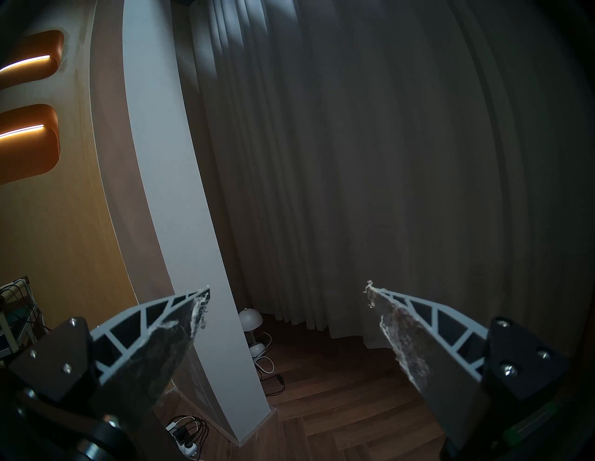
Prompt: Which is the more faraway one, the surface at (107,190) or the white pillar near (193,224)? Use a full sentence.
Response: In terms of distance to the camera, between the surface at (107,190) and the white pillar near (193,224) the larger belongs to the surface at (107,190).

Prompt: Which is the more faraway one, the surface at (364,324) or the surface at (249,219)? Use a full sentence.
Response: In terms of distance to the camera, between the surface at (364,324) and the surface at (249,219) the larger belongs to the surface at (249,219).

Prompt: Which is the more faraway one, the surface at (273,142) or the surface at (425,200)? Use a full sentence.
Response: In terms of distance to the camera, between the surface at (273,142) and the surface at (425,200) the larger belongs to the surface at (273,142).

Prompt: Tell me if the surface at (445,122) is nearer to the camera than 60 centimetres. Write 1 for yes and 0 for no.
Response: 0

